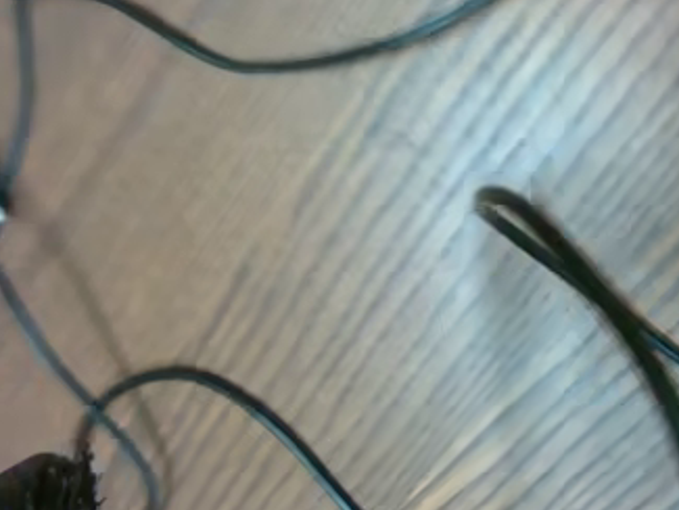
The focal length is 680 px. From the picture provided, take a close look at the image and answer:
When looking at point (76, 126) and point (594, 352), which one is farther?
point (76, 126)

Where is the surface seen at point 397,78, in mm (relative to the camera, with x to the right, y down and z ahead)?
(23, -69, 263)

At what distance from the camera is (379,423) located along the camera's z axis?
28.4cm

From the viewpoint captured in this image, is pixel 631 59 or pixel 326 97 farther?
pixel 326 97

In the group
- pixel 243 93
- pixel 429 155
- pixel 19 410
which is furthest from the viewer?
pixel 19 410

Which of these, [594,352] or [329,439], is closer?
[594,352]

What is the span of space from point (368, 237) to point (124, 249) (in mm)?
122

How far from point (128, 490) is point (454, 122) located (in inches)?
9.32

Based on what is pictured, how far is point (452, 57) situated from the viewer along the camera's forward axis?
0.831 feet

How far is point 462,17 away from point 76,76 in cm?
18.3

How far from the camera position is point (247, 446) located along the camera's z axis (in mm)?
313

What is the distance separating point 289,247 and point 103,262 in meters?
0.098

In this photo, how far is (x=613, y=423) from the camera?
0.245 meters

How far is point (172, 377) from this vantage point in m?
0.325

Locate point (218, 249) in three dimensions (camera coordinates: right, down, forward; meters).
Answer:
(-0.052, -0.002, 0.307)

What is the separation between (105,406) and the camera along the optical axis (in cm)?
34.4

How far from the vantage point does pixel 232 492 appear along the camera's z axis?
1.047ft

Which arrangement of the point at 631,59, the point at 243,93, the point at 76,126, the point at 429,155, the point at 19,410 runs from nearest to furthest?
the point at 631,59 < the point at 429,155 < the point at 243,93 < the point at 76,126 < the point at 19,410

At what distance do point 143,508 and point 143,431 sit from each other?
39 mm

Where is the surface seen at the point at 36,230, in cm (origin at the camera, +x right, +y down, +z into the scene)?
(-14.5, -1.2, 34.8)

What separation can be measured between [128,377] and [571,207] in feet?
0.721

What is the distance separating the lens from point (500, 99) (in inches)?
9.74

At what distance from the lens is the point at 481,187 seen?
25.4 centimetres
